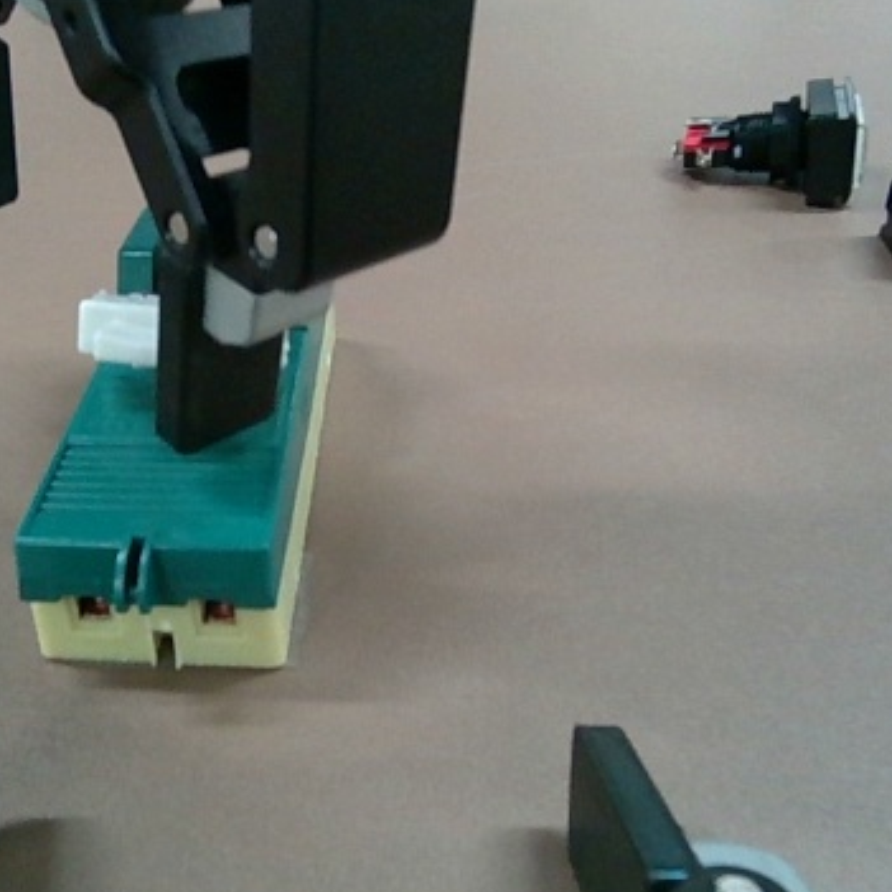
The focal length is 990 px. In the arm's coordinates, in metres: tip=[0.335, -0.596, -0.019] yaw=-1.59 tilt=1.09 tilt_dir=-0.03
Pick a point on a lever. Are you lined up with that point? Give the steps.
Lever: pixel (120, 331)
Going straight down, the gripper lands at: (281, 785)
Error right in the picture ≈ -0.029 m
Error up in the picture ≈ 0.055 m
Picture right, in the arm's axes = (cos(yaw), sin(yaw)) = (cos(-1.59), sin(-1.59)) = (-0.019, -1.000)
Picture up, in the arm's axes = (-sin(yaw), cos(yaw)) = (1.000, -0.019)
Move = error right * picture right + error up * picture up = -0.029 * (-0.019, -1.000) + 0.055 * (1.000, -0.019) = (0.056, 0.028) m
Goal = tip + move = (0.335, -0.596) + (0.056, 0.028) = (0.391, -0.568) m
Length of the move = sqrt(0.056^2 + 0.028^2) = 0.063 m
Lined up (within 0.02 m)? 0.063 >= 0.02, so no
